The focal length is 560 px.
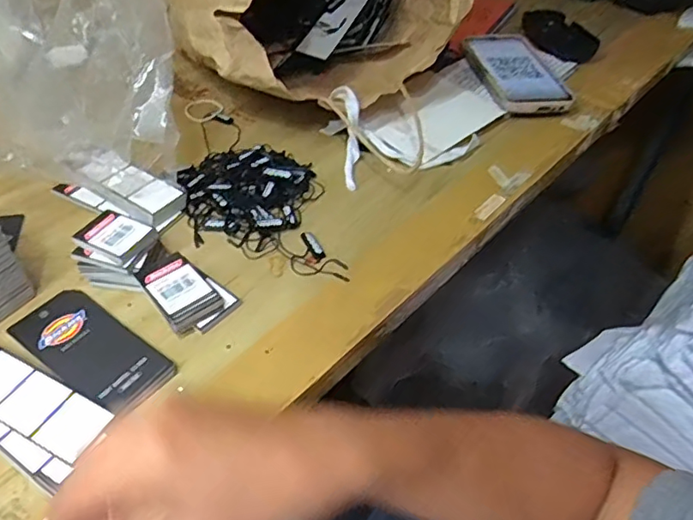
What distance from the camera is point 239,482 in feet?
0.641

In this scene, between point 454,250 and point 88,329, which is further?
point 454,250

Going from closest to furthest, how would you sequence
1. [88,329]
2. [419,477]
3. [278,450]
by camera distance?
1. [278,450]
2. [419,477]
3. [88,329]

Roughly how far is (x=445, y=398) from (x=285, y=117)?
59.9 centimetres

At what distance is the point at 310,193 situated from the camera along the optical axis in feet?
1.591

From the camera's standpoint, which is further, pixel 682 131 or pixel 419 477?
pixel 682 131

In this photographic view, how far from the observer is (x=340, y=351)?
372mm

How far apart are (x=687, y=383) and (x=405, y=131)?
0.431m

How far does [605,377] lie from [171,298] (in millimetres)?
577

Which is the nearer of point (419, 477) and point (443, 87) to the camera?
point (419, 477)

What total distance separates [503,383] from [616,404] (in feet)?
0.843

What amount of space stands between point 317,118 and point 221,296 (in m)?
0.254

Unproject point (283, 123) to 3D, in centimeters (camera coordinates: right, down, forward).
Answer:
(-6.6, -14.0, 57.0)

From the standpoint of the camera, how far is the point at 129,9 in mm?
380

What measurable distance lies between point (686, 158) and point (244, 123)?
1067 millimetres

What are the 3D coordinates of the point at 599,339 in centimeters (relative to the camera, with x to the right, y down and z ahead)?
(34.6, 11.0, 78.9)

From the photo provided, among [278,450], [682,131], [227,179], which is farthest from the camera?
[682,131]

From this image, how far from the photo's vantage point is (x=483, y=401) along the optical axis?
3.141 ft

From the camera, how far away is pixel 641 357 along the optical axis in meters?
0.689

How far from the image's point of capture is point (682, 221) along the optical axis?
142.1cm

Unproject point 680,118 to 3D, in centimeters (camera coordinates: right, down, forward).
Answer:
(64.2, -27.2, 112.7)

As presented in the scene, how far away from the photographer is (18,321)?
1.202 ft

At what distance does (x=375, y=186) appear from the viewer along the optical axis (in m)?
0.505
